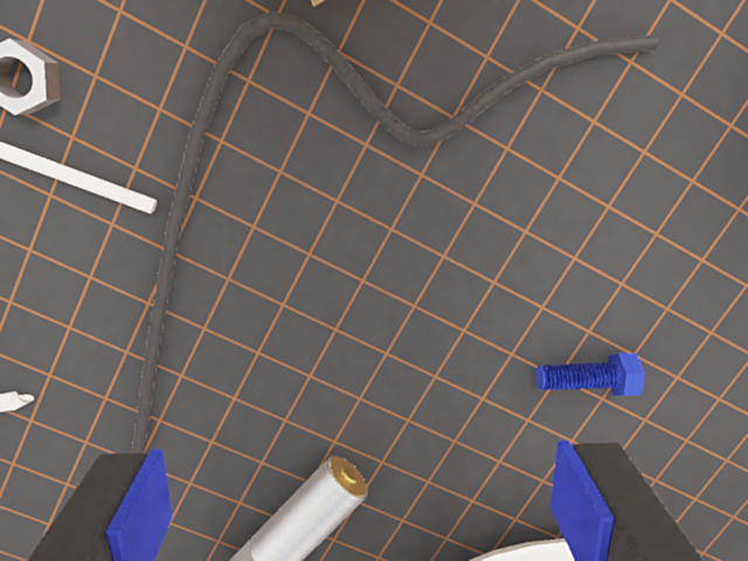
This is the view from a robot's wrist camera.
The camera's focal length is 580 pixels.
Q1. Lateral offset, tool tip to the nut, in centimetres? Roughly is fine.
A1. 10cm left.

Q2. How much should the hand move in the plane normal to the approach direction to point right at the battery, in centimetres? Roughly is fine.
A2. 2cm left, 9cm down.

Q3. Determine the lateral and vertical displacement of the end effector required to align it with pixel (634,140) in the gripper's own frame. [centimetres] Roughly is fine.
A3. 10cm right, 5cm up.

Q4. Distance from the jaw tips to the bolt along the approach axis, in centimetres? Roughly is fine.
A4. 10cm.

